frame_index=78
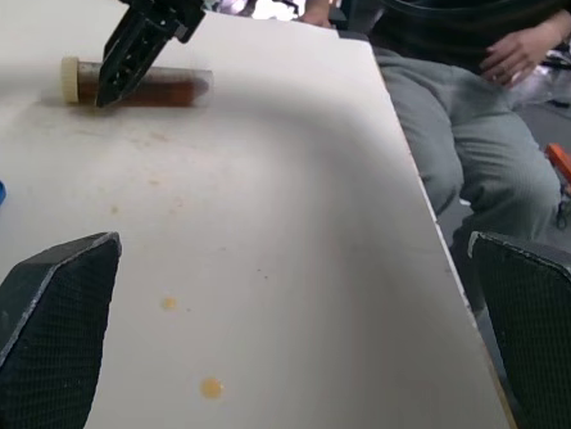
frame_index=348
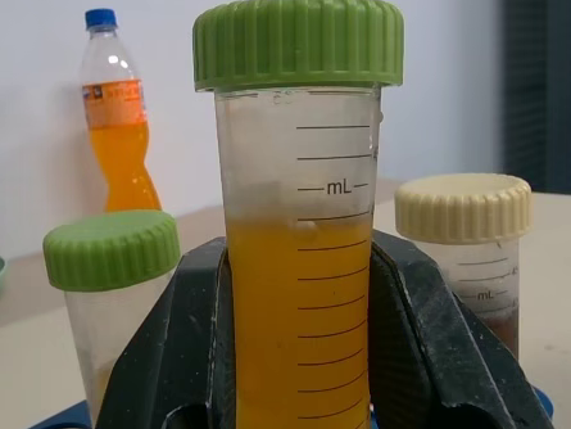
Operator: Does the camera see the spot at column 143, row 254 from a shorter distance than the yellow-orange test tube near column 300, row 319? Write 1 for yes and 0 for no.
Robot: 0
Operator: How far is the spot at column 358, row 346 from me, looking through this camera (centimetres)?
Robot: Roughly 9 centimeters.
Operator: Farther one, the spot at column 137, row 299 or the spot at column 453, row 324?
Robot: The spot at column 137, row 299.
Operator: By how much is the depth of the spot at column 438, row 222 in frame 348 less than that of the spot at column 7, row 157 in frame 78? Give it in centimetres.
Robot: 17 centimeters.
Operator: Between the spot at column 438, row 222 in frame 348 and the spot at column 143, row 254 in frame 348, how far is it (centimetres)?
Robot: Roughly 8 centimeters.
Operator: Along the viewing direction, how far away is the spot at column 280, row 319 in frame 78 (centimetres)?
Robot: Roughly 24 centimeters.
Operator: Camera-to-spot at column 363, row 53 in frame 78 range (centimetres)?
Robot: Roughly 60 centimeters.
